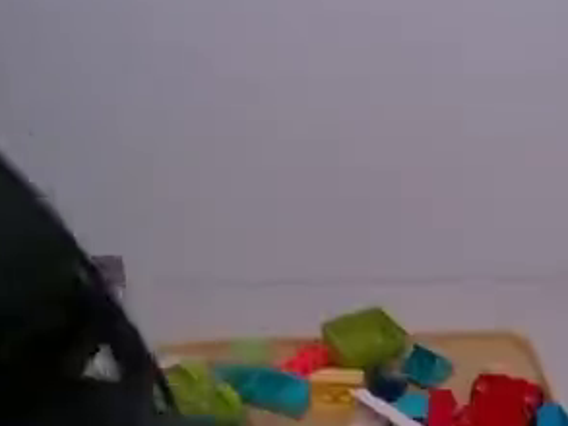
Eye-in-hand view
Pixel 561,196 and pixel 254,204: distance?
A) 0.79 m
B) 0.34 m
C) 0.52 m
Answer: B)
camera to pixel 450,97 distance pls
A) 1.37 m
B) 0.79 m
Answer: B)
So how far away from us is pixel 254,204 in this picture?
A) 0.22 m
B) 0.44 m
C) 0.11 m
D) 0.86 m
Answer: D)
